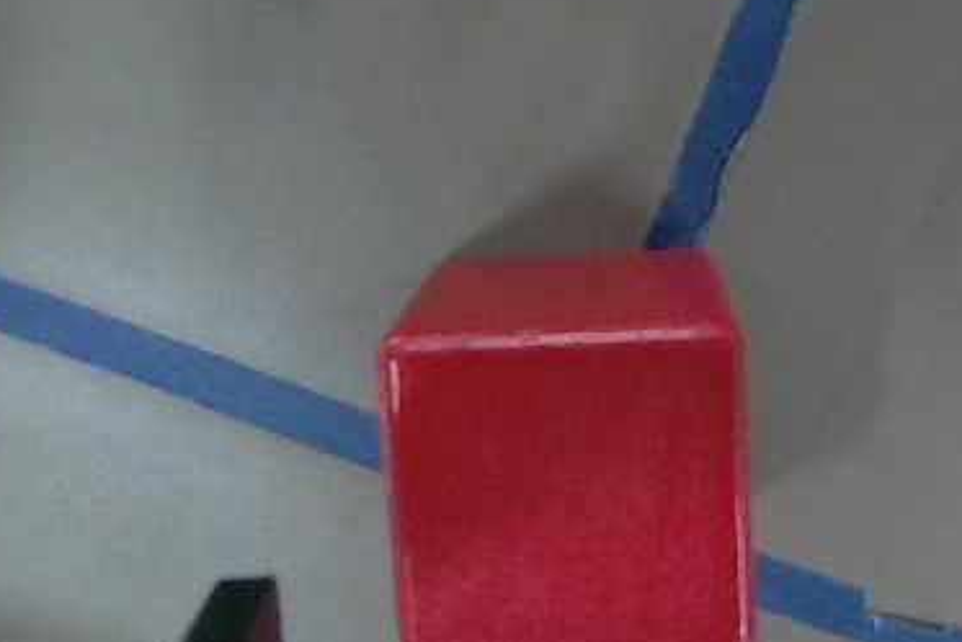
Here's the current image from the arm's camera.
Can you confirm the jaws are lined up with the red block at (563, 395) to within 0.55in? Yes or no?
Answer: No.
